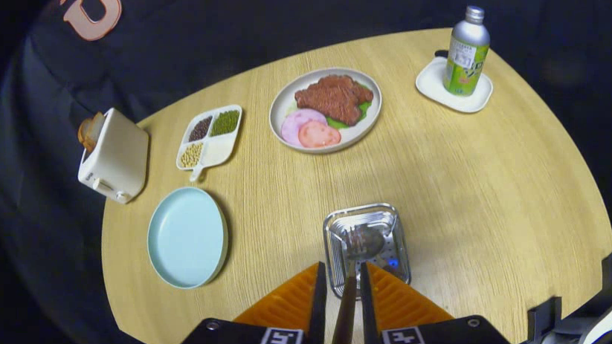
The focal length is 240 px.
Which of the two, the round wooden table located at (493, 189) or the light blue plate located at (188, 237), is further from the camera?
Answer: the light blue plate
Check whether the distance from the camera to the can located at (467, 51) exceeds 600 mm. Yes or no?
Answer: no
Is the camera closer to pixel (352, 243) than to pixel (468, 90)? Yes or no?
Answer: yes
